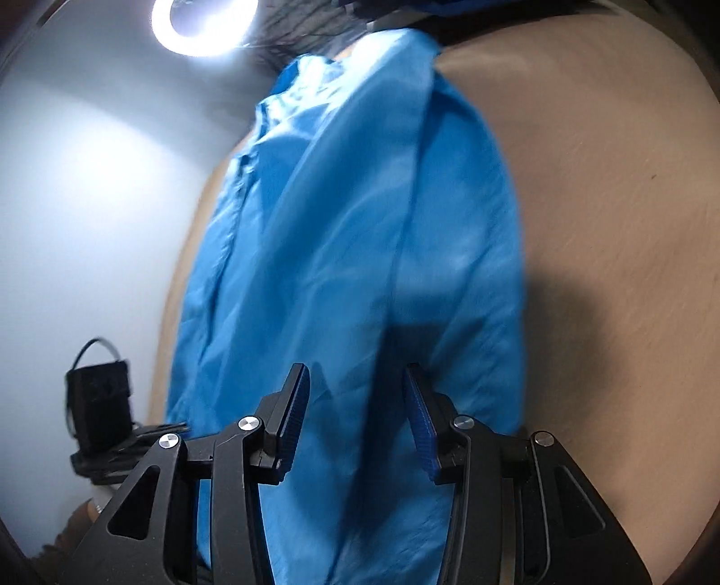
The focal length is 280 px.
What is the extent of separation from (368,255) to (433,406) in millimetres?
70

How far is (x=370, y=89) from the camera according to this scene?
12.5 cm

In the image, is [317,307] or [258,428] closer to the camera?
[258,428]

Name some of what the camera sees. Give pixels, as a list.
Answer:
- white ring light (203, 23)

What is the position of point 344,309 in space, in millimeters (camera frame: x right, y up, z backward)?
(-6, -3, -121)

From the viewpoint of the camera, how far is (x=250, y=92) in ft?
2.240

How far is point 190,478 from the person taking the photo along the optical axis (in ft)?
0.201

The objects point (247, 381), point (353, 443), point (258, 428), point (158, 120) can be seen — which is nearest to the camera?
point (258, 428)

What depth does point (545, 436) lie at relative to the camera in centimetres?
6.4

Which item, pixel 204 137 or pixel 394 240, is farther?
pixel 204 137

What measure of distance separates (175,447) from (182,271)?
49.9cm

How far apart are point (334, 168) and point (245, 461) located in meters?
0.135

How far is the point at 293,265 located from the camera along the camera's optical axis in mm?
140

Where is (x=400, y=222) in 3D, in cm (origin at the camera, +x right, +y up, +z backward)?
(1.9, 3.6, -11.9)

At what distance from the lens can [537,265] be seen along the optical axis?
0.080 metres

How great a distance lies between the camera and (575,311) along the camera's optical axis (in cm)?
6.7

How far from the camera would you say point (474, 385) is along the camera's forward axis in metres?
0.088

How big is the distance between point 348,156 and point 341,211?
31 mm
